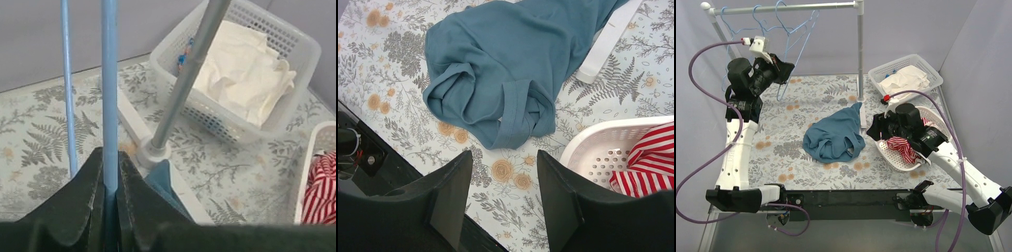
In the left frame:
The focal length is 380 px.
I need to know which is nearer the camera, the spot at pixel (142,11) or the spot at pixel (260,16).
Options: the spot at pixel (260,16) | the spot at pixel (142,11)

the spot at pixel (142,11)

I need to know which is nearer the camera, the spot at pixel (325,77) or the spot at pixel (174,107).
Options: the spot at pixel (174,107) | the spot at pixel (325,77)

the spot at pixel (174,107)

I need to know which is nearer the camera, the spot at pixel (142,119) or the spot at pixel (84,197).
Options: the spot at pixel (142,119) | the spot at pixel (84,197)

the spot at pixel (84,197)

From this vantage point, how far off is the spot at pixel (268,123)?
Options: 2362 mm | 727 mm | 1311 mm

727 mm

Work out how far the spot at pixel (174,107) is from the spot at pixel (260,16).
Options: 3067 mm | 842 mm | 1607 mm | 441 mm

441 mm

